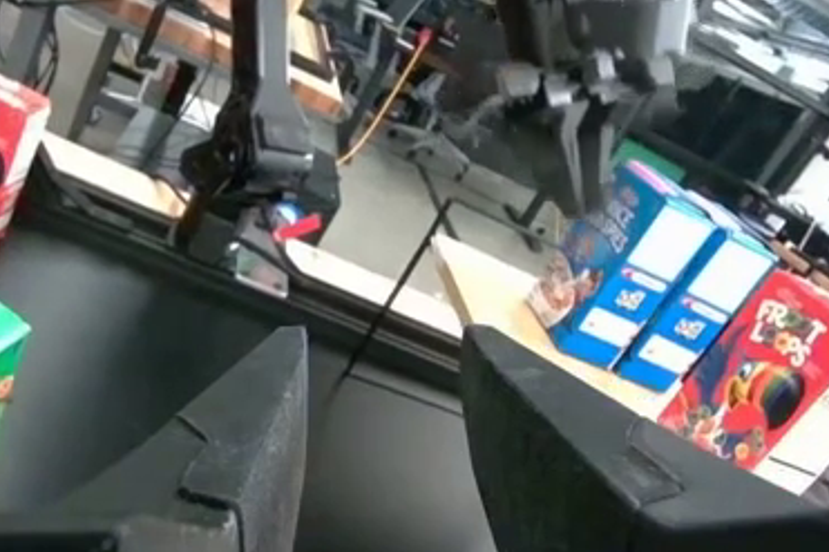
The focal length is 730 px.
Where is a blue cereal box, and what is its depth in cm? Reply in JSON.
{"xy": [631, 246], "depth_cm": 45.5}
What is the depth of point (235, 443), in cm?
7.0
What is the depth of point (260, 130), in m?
0.578
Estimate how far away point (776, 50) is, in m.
4.441
